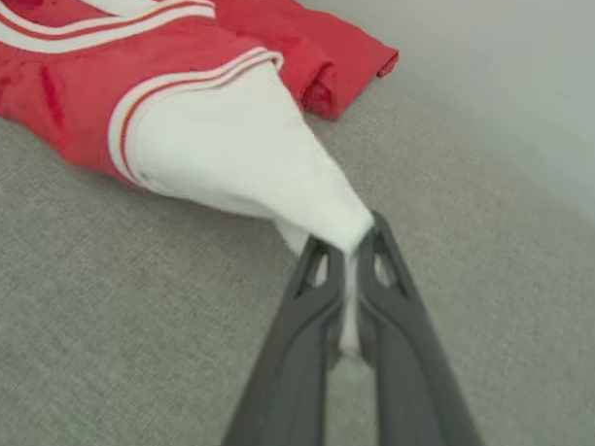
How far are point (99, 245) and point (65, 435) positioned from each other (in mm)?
73

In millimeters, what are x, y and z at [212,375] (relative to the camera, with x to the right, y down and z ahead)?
(-33, 60, 194)

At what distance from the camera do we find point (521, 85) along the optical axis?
0.401 metres

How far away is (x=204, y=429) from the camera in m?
0.184

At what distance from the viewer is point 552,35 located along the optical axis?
360 mm

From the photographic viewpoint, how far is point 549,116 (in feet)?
1.336

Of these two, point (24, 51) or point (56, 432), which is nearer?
point (56, 432)

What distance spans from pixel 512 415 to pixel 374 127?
179mm

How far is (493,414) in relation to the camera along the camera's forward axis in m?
0.219

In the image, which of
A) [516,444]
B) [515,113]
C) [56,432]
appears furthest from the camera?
[515,113]

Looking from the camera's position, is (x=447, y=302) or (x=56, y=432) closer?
(x=56, y=432)

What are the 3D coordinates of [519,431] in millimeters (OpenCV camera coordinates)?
(104, 98, 219)

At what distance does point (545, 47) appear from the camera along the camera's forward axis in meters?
0.369

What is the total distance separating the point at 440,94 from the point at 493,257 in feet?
0.775

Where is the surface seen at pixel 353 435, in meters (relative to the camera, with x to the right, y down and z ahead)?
(0.023, 0.086, 0.197)

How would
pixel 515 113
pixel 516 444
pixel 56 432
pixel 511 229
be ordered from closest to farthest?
pixel 56 432 < pixel 516 444 < pixel 511 229 < pixel 515 113

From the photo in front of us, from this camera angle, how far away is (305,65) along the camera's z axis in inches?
10.14

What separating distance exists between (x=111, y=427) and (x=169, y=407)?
0.066 ft

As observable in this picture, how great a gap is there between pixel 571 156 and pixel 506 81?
0.097 metres

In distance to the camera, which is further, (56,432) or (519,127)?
(519,127)

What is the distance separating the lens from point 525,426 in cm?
22.1

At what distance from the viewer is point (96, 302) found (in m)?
0.196

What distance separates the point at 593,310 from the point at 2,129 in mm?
329
